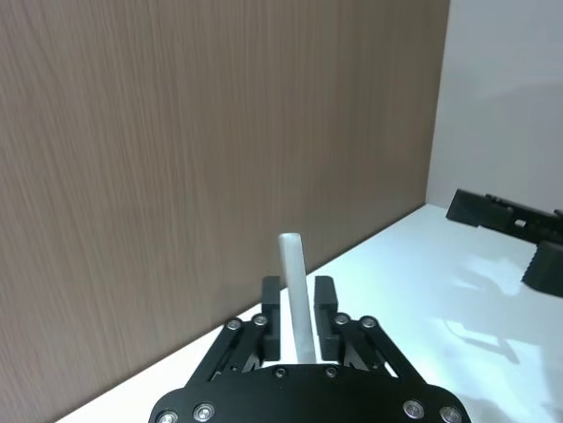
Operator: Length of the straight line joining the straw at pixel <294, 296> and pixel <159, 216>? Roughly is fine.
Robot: Approx. 25 cm
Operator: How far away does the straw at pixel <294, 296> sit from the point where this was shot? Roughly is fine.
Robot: Approx. 16 cm
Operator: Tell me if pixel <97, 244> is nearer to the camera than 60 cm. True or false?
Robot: True
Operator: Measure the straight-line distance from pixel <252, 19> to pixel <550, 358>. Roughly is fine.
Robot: Approx. 48 cm
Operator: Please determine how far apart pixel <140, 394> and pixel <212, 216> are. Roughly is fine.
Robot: Approx. 19 cm
